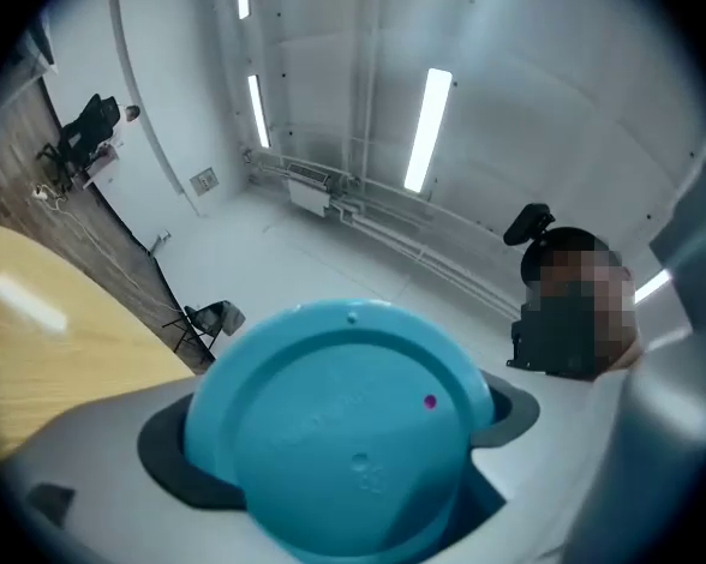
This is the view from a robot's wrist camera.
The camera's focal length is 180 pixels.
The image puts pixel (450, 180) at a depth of eight feet.
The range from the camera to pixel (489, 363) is seven feet.
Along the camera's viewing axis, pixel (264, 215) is twelve feet out.
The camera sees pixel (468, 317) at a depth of nine feet.
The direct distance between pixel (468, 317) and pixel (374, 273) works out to six feet.
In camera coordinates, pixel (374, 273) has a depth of ten feet.
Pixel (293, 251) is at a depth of eleven feet.
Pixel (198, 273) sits nine feet from the camera.
